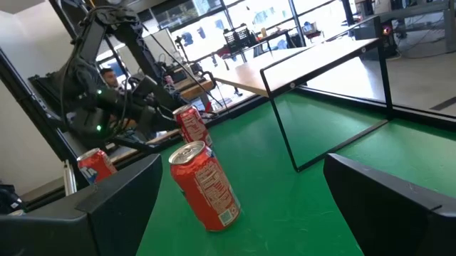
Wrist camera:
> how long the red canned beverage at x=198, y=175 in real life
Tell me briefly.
13.3 cm, roughly.
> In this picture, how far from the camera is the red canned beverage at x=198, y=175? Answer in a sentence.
That's 30.3 cm.
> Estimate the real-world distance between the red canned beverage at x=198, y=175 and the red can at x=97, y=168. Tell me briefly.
About 28.0 cm, straight-line.
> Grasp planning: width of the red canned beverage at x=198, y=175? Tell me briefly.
Best guess: 6.2 cm.
